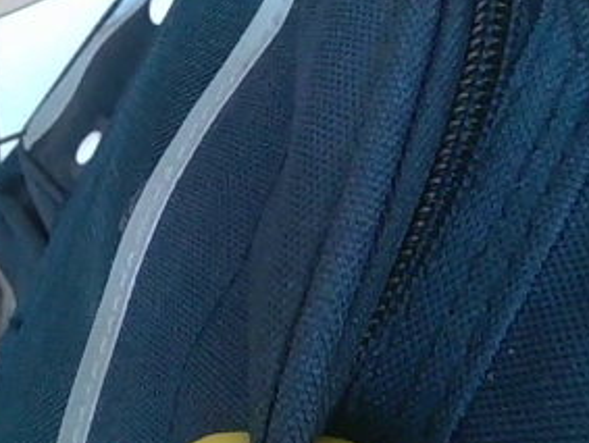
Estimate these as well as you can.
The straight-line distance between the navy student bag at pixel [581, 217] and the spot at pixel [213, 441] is 0.05 meters.
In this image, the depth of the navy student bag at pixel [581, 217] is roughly 0.10 meters.
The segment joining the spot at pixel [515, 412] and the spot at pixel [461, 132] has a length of 0.03 meters.
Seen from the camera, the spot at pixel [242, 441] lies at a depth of 0.09 meters.
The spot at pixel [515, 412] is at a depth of 0.09 meters.
